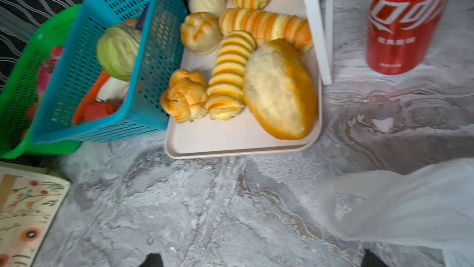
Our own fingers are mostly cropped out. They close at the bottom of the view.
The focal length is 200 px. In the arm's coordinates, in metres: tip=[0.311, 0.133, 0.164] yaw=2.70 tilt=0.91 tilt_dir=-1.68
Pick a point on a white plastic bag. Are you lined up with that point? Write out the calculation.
White plastic bag: pixel (449, 200)
Spot straight below the gripper: (312, 246)
Offset right in the picture ~ 0.117 m
Offset up in the picture ~ 0.034 m
Picture right, in the arm's axes = (cos(yaw), sin(yaw)) = (cos(2.70), sin(2.70)) = (-0.904, 0.427)
Picture up, in the arm's axes = (-sin(yaw), cos(yaw)) = (-0.427, -0.904)
Move = offset right * picture right + offset up * picture up = 0.117 * (-0.904, 0.427) + 0.034 * (-0.427, -0.904) = (-0.120, 0.019) m
Target = tip + move = (0.311, 0.133) + (-0.120, 0.019) = (0.191, 0.152) m
Length of the move = sqrt((-0.120)**2 + 0.019**2) = 0.121 m
Lined up (within 0.02 m)? 0.121 >= 0.02, so no
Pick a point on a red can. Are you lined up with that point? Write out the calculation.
Red can: pixel (404, 25)
Spot straight below the gripper: (312, 246)
Offset right in the picture ~ 0.115 m
Offset up in the picture ~ 0.178 m
Picture right, in the arm's axes = (cos(yaw), sin(yaw)) = (cos(2.70), sin(2.70)) = (-0.904, 0.427)
Picture up, in the arm's axes = (-sin(yaw), cos(yaw)) = (-0.427, -0.904)
Move = offset right * picture right + offset up * picture up = 0.115 * (-0.904, 0.427) + 0.178 * (-0.427, -0.904) = (-0.180, -0.112) m
Target = tip + move = (0.311, 0.133) + (-0.180, -0.112) = (0.131, 0.021) m
Length of the move = sqrt((-0.180)**2 + (-0.112)**2) = 0.212 m
Lined up (within 0.02 m)? 0.212 >= 0.02, so no
